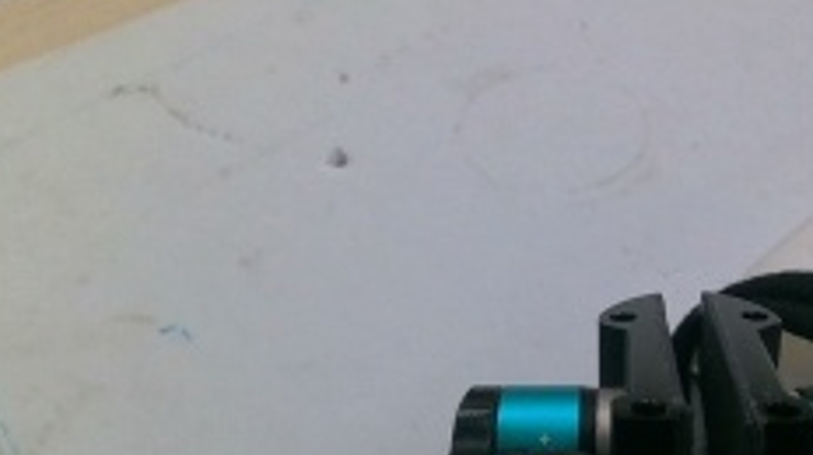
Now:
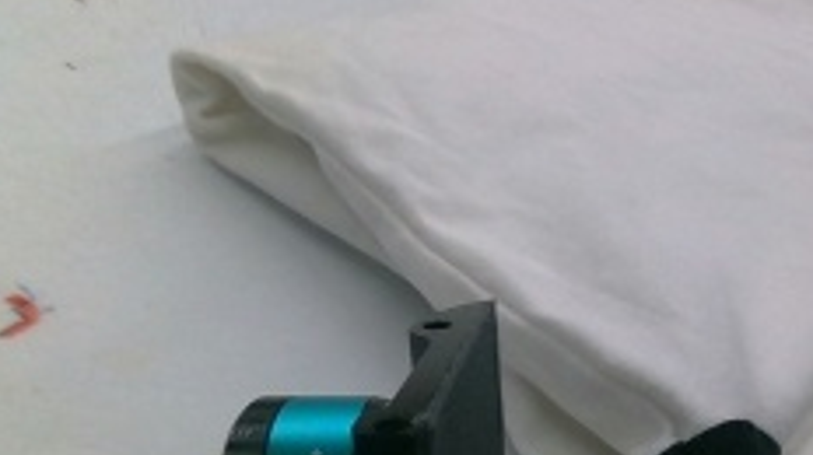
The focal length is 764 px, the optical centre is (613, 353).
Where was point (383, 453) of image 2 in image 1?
on the gripper
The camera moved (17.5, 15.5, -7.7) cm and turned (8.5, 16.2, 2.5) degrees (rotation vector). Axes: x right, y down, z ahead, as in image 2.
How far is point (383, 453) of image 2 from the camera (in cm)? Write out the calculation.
Match in image 1: it moves with the camera, so can't triangulate
Depth ≈ 7.3 cm
